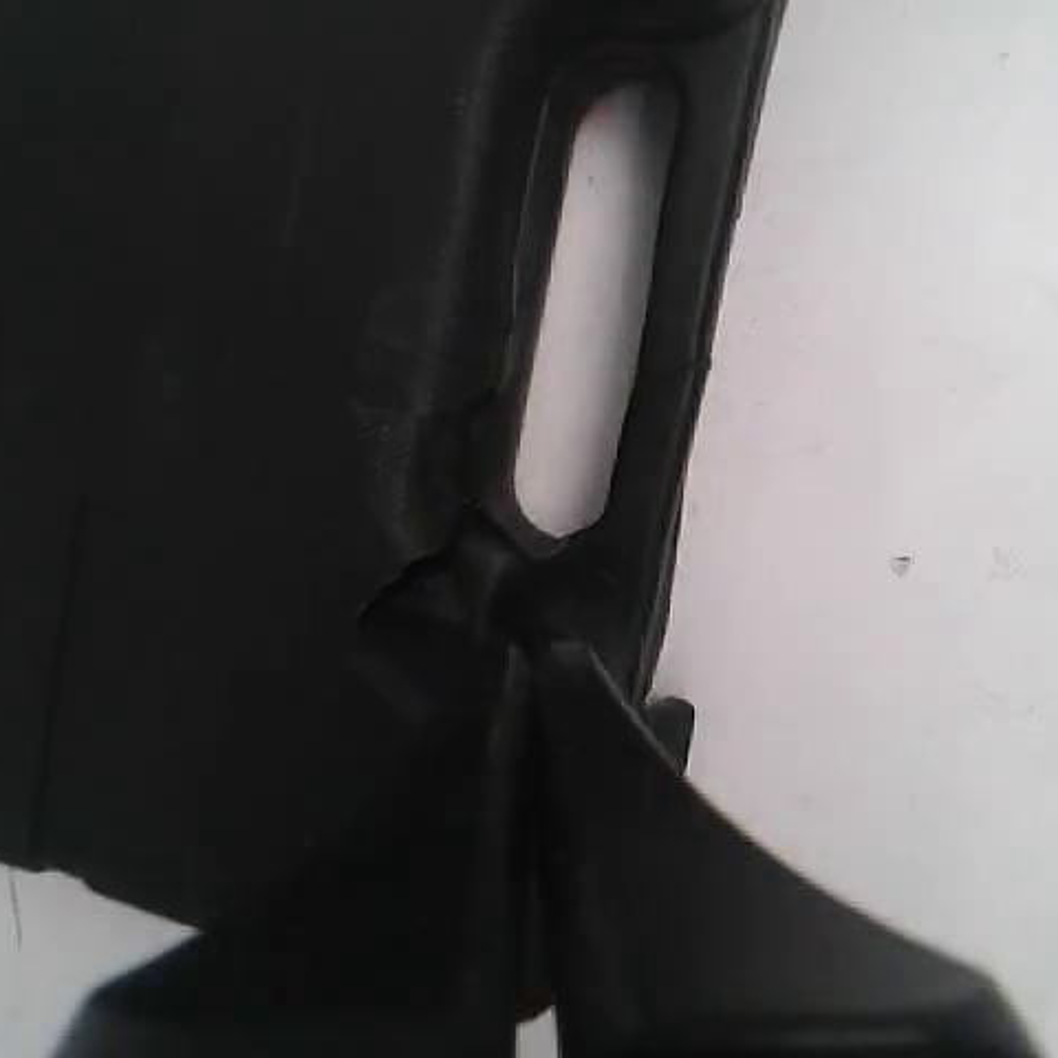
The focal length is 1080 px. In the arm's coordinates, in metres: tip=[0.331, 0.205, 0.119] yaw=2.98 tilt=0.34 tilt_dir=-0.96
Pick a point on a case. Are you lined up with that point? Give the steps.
Case: at (144, 397)
Going straight down, the gripper lands at: (623, 609)
Error right in the image ≈ -0.093 m
Error up in the image ≈ 0.036 m
Image right, in the arm's axes = (cos(yaw), sin(yaw)) = (cos(2.98), sin(2.98)) = (-0.987, 0.161)
Image up, in the arm's axes = (-sin(yaw), cos(yaw)) = (-0.161, -0.987)
Move = error right * image right + error up * image up = -0.093 * (-0.987, 0.161) + 0.036 * (-0.161, -0.987) = (0.086, -0.051) m
New position = tip + move = (0.331, 0.205) + (0.086, -0.051) = (0.417, 0.154) m
Length of the move = sqrt(0.086^2 + (-0.051)^2) = 0.100 m
Lined up (within 0.02 m)? 0.100 >= 0.02, so no
